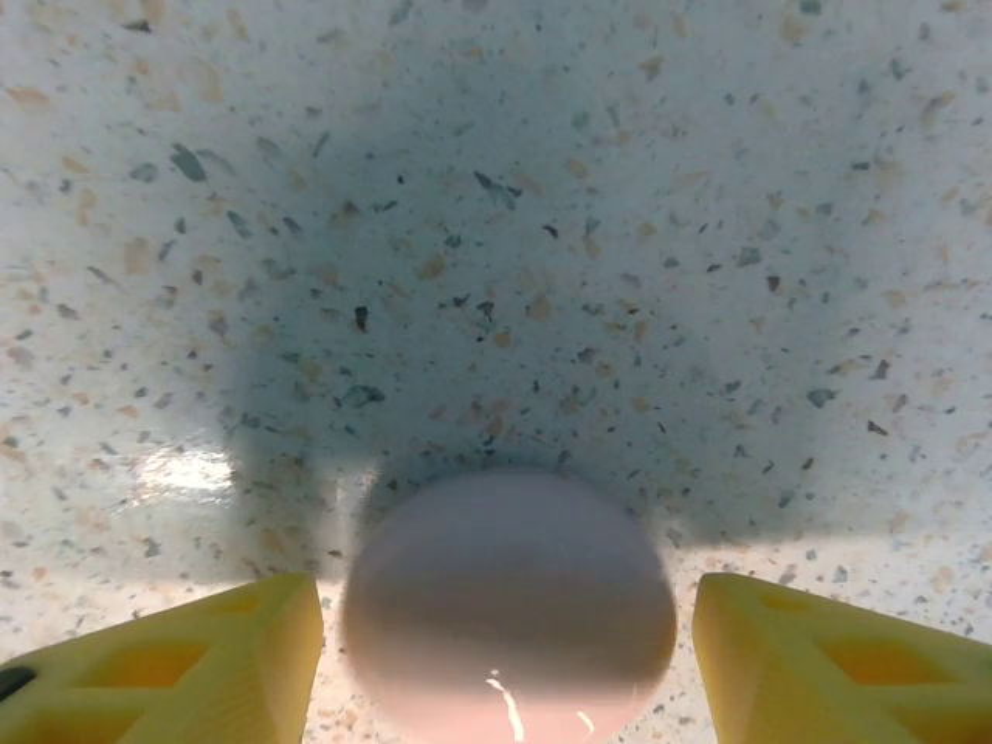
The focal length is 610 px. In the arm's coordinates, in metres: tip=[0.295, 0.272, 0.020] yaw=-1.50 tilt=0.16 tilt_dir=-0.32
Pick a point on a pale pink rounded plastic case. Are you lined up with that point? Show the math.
Pale pink rounded plastic case: at (509, 597)
Spot straight below the gripper: (507, 603)
Offset right in the image ≈ 0.000 m
Offset up in the image ≈ 0.006 m
Image right, in the arm's axes = (cos(yaw), sin(yaw)) = (cos(-1.50), sin(-1.50)) = (0.071, -0.997)
Image up, in the arm's axes = (-sin(yaw), cos(yaw)) = (0.997, 0.071)
Move = offset right × image right + offset up × image up = 0.000 × (0.071, -0.997) + 0.006 × (0.997, 0.071) = (0.006, 0.000) m
New position = tip + move = (0.295, 0.272) + (0.006, 0.000) = (0.301, 0.272) m
Length of the move = √(0.006² + 0.000²) = 0.006 m
Lined up (within 0.02 m)? 0.006 < 0.02, so yes
